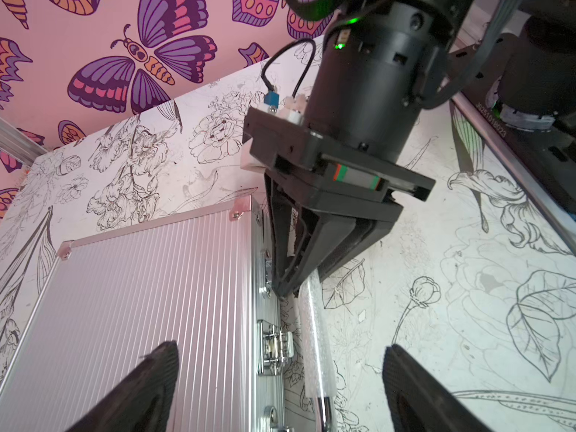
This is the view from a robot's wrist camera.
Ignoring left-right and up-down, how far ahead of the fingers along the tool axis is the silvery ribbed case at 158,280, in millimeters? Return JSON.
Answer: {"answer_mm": 84}
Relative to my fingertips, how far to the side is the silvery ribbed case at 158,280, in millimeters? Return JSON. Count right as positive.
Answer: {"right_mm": -92}
